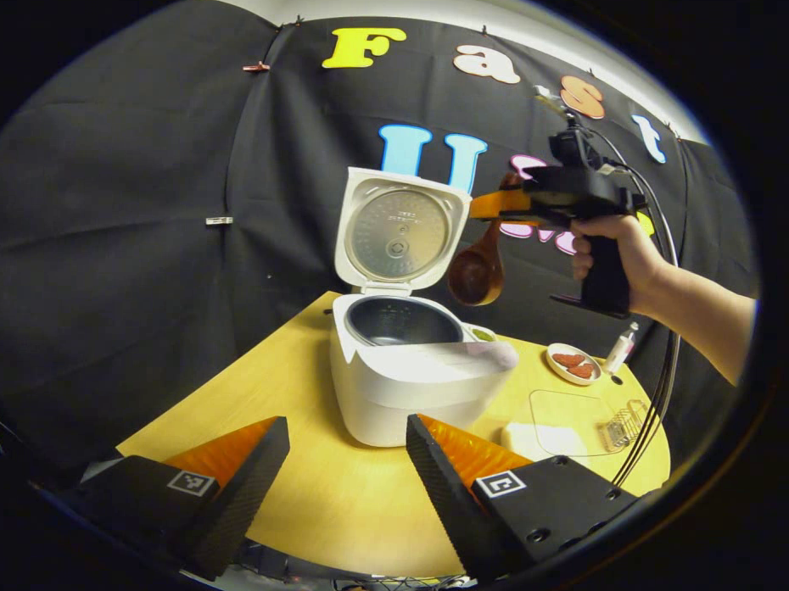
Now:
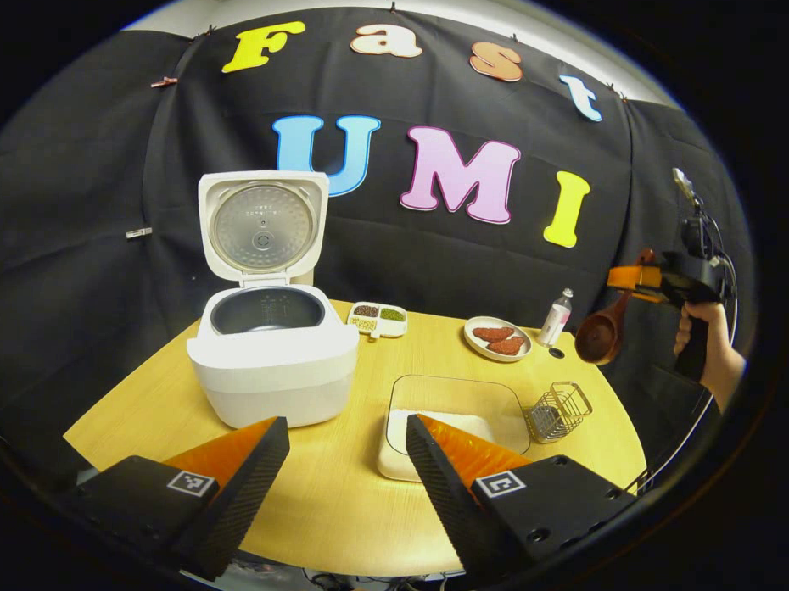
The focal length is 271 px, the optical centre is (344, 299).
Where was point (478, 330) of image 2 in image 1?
[557, 355]
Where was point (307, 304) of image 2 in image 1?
[437, 319]
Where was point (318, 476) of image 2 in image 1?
hidden
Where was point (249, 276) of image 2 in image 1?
[373, 283]
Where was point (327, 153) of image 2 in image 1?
[433, 168]
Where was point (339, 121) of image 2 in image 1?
[447, 138]
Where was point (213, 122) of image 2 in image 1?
[313, 118]
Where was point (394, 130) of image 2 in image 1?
[499, 154]
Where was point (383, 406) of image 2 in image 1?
[495, 422]
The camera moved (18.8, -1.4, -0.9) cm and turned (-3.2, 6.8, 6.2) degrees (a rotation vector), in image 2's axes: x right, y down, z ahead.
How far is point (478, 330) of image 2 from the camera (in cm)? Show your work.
In image 1: (557, 355)
Lens distortion: too large to triangulate
Estimated depth: about 69.6 cm
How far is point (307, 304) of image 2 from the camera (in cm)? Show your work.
In image 1: (437, 319)
Lens distortion: small
With the camera's turn undone = (437, 319) rotated by (3.2, -6.8, -6.2) degrees = (403, 295)
Disparity in x = 403 - 307 = 96 px
Pixels from centre = 403 - 344 = 59 px
Depth = (focal length * move right - pixels from centre * move ahead) / disparity = (271 * 18.8 - 59 * (-0.9)) / 96 = (5094.8 - (-53.1)) / 96 = 5147.9 / 96 = 53.6 cm
